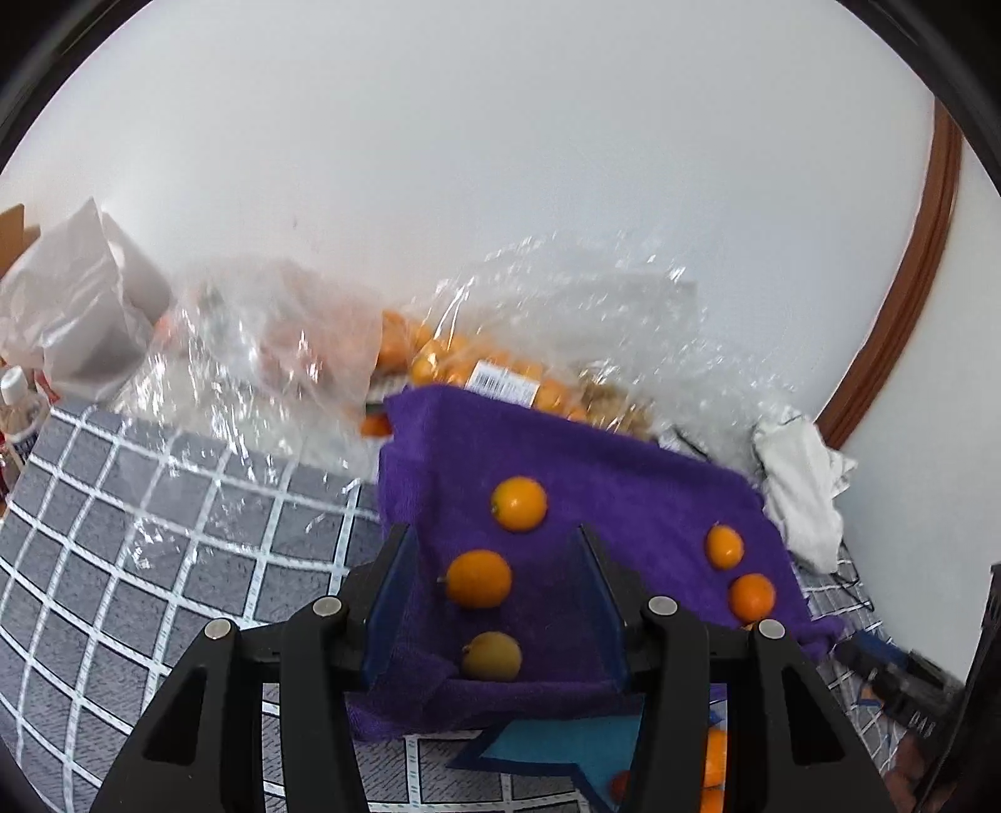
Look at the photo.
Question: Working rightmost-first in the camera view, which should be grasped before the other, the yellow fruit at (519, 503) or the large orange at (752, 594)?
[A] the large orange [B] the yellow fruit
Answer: A

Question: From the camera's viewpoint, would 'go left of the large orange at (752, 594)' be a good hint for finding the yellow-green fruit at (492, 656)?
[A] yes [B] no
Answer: A

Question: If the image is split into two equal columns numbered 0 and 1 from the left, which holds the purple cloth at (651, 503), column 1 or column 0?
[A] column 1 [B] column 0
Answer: A

